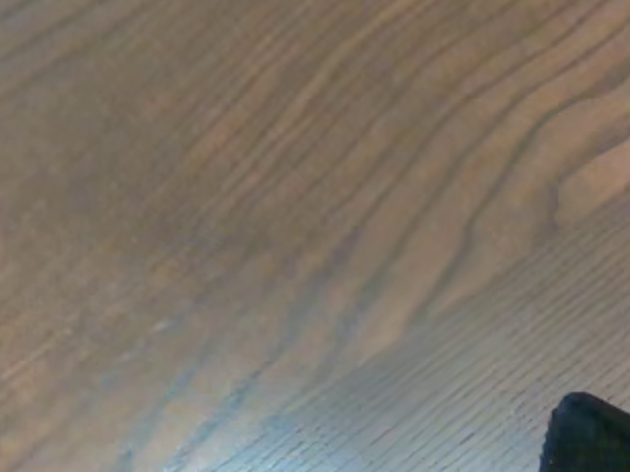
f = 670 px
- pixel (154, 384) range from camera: 30.6 cm
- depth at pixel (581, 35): 30.2 cm
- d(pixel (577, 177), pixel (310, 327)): 13.3 cm
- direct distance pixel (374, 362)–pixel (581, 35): 16.9 cm
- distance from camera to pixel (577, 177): 30.4 cm
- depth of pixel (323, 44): 30.1 cm
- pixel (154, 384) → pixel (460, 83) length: 19.5 cm
